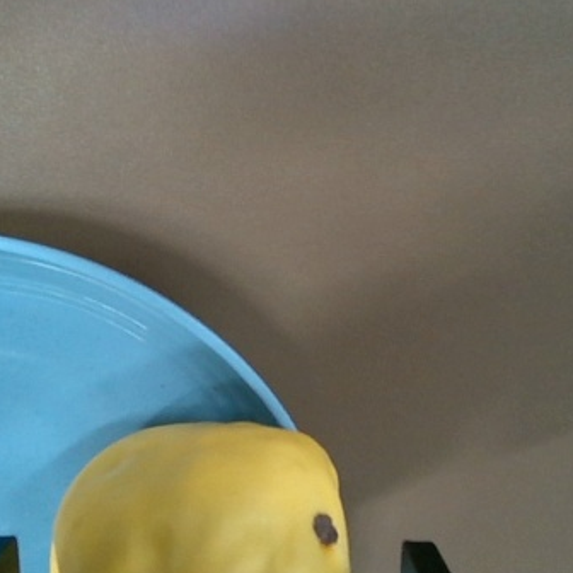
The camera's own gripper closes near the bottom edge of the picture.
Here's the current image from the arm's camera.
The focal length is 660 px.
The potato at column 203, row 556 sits 3 centimeters from the gripper's fingertips.
